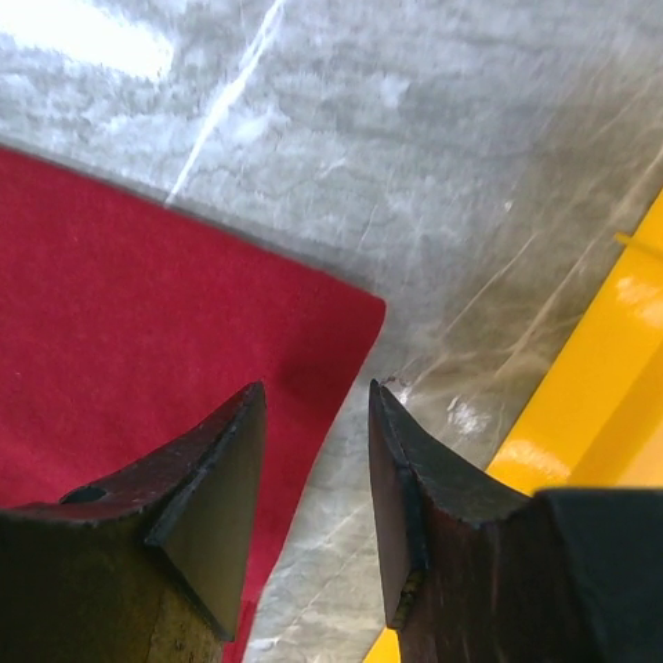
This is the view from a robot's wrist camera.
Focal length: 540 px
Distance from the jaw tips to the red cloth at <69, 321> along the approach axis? I'd say 1.9 centimeters.
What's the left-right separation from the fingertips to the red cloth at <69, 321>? Best guess: 7.1 centimeters left.
